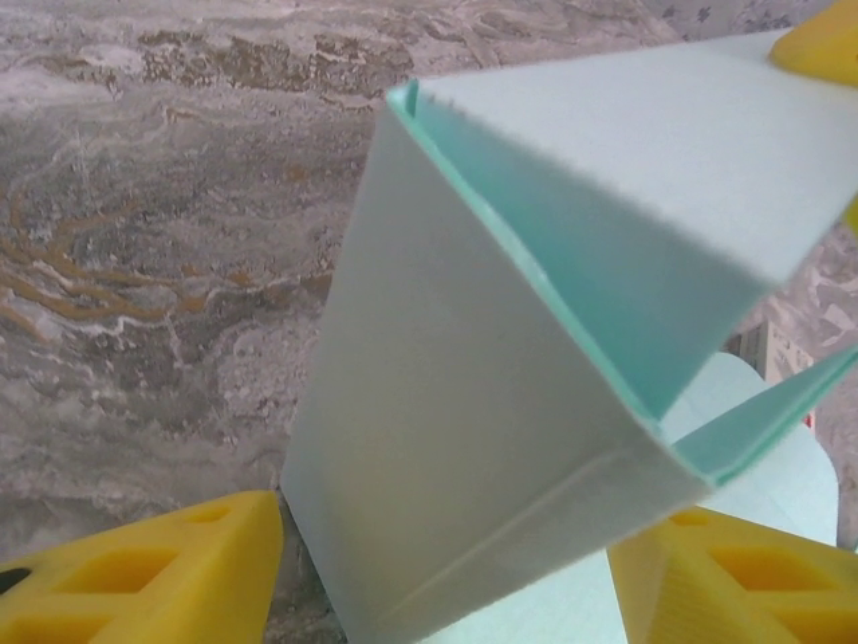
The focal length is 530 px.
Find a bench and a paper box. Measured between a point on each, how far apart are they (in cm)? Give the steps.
Bench: at (162, 269), depth ≈ 13.8 cm
Paper box: at (443, 404), depth ≈ 5.6 cm
Gap across the image ≈ 7.6 cm
Depth gap = 13.8 - 5.6 = 8.2 cm
Distance = √(gap across the image² + depth gap²) = √(7.6² + 8.2²) = 11.2 cm
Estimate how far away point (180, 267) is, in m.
0.140
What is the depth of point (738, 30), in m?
0.519
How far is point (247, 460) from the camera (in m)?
0.124
